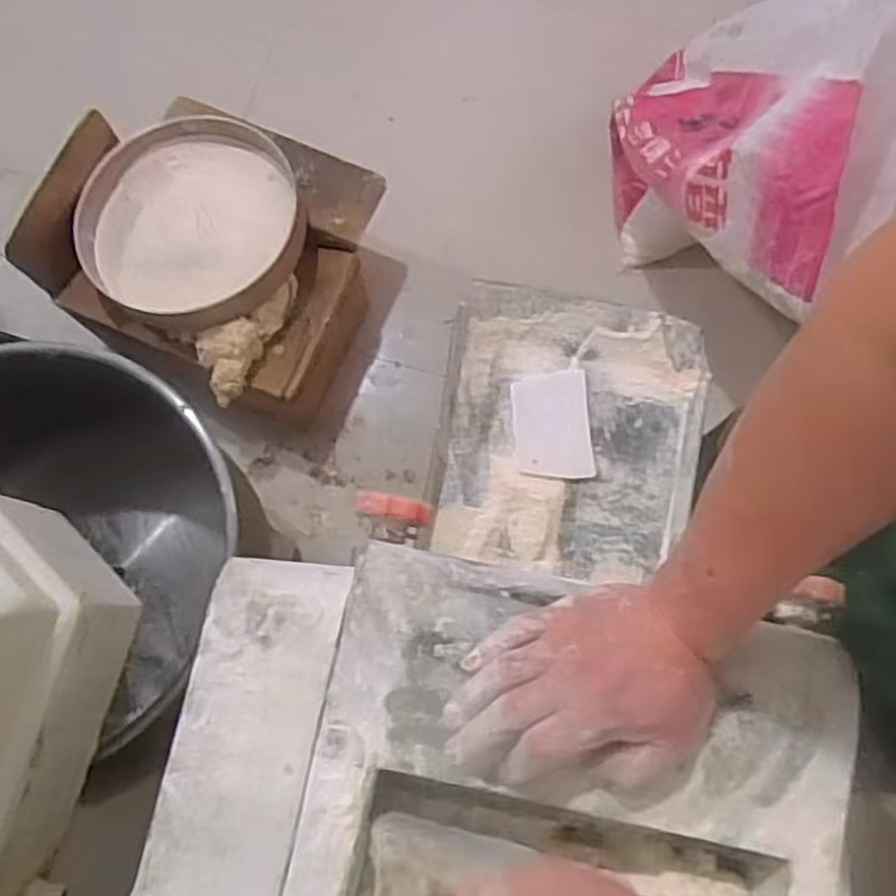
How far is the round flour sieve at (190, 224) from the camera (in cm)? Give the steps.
Edge pixels: (72, 224), (307, 224)
Physical span ≈ 34.2 cm
Span in the image = 307 - 72 = 235 px
Focal length ≈ 780 px
Depth = focal length * physical span / span in the image = 780 * 34.2 / 235 = 113.5 cm
